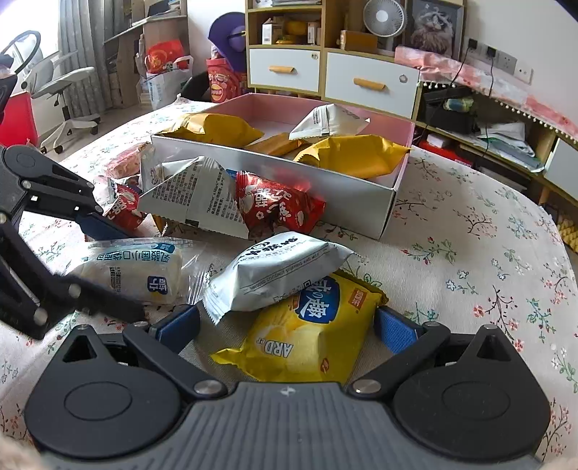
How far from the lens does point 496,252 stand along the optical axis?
0.194 m

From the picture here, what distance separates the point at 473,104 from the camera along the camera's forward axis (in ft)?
2.140

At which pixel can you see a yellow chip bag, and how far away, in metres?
[310,336], 0.118 metres

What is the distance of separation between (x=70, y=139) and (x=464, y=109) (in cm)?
232.0

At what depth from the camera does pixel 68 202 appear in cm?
13.9

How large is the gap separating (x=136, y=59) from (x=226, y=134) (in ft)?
6.007

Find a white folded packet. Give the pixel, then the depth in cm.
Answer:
(195, 202), 17.2 cm

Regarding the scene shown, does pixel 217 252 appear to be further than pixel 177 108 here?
No

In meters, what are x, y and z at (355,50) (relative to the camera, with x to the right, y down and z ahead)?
(0.257, -0.733, 0.788)

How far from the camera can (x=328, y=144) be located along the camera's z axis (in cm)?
20.4

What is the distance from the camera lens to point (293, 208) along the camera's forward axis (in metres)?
0.182

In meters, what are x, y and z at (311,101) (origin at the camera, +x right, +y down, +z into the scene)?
(0.036, -0.204, 0.339)

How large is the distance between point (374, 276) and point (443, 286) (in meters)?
0.054

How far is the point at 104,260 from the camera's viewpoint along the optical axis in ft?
0.486

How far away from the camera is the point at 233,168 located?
221 millimetres

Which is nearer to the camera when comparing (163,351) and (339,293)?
(163,351)

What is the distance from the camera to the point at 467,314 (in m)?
0.152

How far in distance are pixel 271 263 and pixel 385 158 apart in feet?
0.526
